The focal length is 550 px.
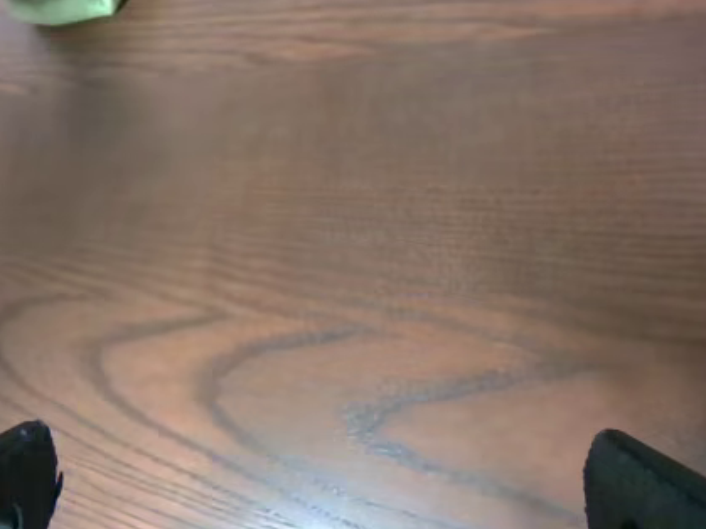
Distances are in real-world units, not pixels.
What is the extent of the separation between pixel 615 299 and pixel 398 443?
0.116 metres

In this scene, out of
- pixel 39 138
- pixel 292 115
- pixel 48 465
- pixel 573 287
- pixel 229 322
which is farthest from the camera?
pixel 39 138

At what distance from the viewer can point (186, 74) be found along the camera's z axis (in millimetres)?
404

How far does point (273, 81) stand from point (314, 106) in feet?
0.141

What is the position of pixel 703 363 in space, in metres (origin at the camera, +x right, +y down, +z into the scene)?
(0.139, 0.039, 0.225)

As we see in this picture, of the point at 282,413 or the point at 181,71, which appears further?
the point at 181,71

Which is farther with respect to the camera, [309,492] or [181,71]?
[181,71]

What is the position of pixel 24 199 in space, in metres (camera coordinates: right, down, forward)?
(-0.267, -0.053, 0.425)

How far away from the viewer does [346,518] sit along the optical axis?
9.91 inches

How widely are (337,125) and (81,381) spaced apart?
0.229 metres

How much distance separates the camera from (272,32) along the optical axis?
1.266 ft

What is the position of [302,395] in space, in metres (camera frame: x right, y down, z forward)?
(-0.027, 0.067, 0.281)

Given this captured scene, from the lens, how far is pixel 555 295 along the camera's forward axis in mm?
254

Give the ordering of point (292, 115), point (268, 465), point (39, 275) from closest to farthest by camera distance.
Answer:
point (268, 465), point (292, 115), point (39, 275)

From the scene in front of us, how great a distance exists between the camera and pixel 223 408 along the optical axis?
29.4 centimetres

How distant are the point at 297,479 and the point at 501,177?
0.182 metres

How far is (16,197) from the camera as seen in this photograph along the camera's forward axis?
0.430 meters

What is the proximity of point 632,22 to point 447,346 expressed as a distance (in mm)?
191

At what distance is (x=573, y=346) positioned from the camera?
24.4 cm

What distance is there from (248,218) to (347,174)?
0.067 meters

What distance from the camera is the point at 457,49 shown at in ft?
1.056

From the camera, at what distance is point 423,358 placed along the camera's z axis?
26.5cm

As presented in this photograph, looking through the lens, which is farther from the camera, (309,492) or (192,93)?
(192,93)
